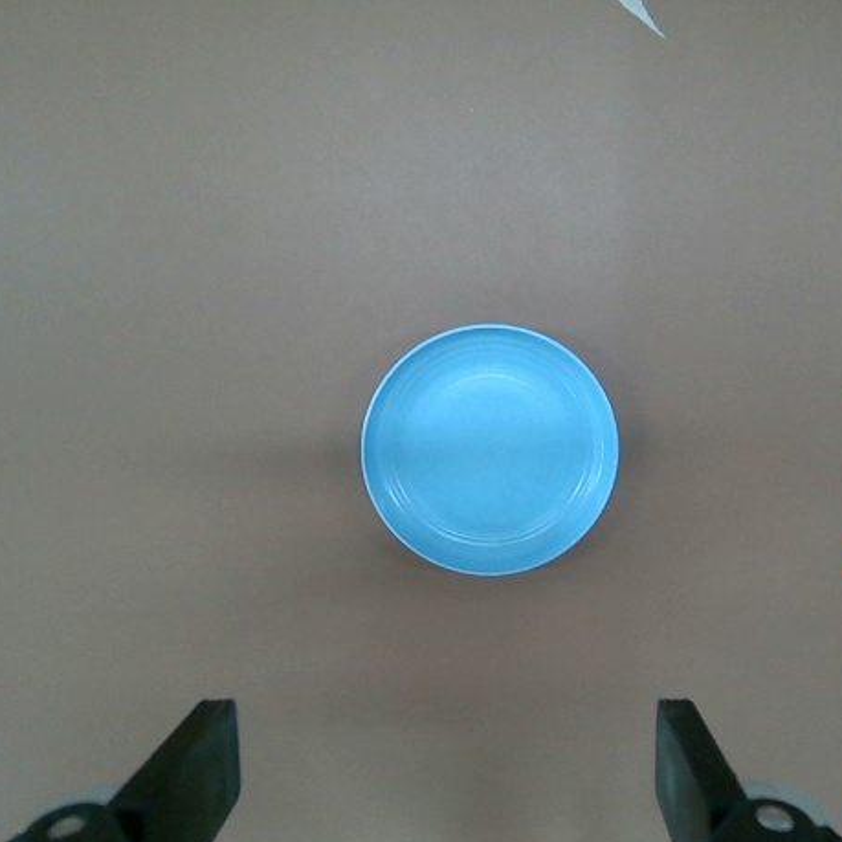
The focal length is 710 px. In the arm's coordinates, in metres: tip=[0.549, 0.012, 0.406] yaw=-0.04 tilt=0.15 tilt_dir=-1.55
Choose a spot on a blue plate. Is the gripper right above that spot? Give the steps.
Blue plate: pixel (490, 433)
Going straight down, the gripper lands at: (475, 405)
Offset right in the picture ≈ 0.011 m
Offset up in the picture ≈ -0.024 m
Picture right, in the arm's axes = (cos(yaw), sin(yaw)) = (cos(-0.04), sin(-0.04)) = (0.999, -0.040)
Picture up, in the arm's axes = (-sin(yaw), cos(yaw)) = (0.040, 0.999)
Move = offset right * picture right + offset up * picture up = 0.011 * (0.999, -0.040) + (-0.024) * (0.040, 0.999) = (0.010, -0.024) m
Target = tip + move = (0.549, 0.012) + (0.010, -0.024) = (0.559, -0.012) m
Distance to move = sqrt(0.010^2 + (-0.024)^2) = 0.026 m
Lined up (within 0.02 m)? 0.026 >= 0.02, so no
